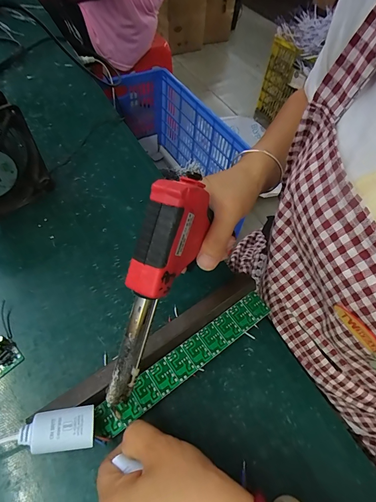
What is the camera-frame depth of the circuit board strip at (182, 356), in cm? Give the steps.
Edges: (95, 430), (263, 303)
Actual span across the view ≈ 19.6 cm
Span in pixels = √((263 − 95)² + (430 − 303)²) = 211 px
Focal length ≈ 290 px
Depth = focal length × actual span ÷ span in pixels = 290 × 19.6 ÷ 211 = 26.9 cm
